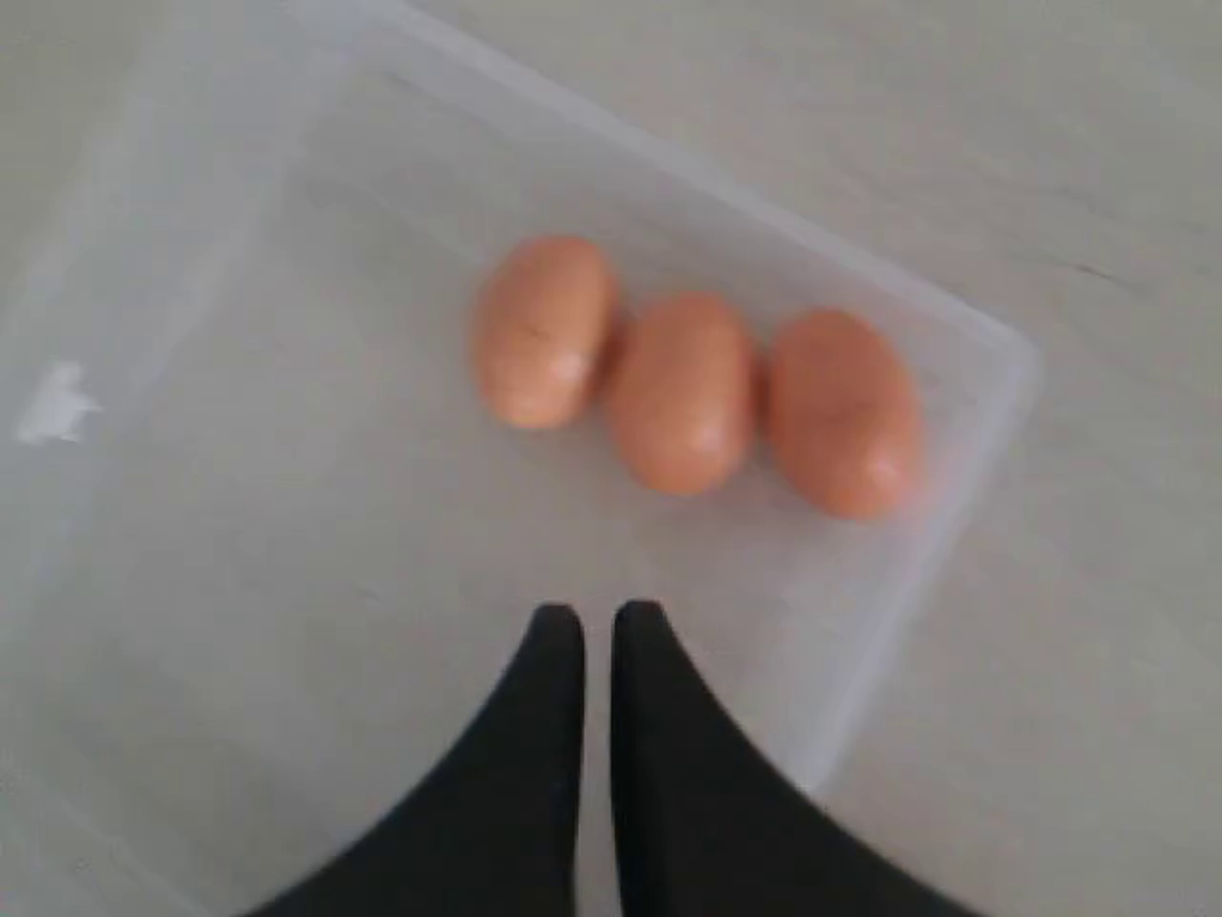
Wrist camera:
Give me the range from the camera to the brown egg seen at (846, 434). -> Its depth is about 24.6 cm.
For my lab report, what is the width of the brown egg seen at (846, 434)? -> Approximately 4.0 cm.
